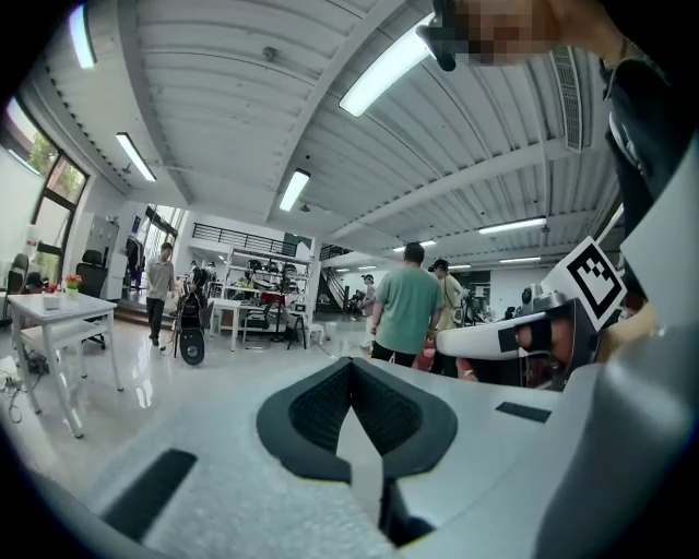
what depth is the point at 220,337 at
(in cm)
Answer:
approx. 264 cm
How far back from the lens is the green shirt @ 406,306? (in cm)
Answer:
approx. 134 cm
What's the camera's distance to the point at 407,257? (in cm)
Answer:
approx. 144 cm
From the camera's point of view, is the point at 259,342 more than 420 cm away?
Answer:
no
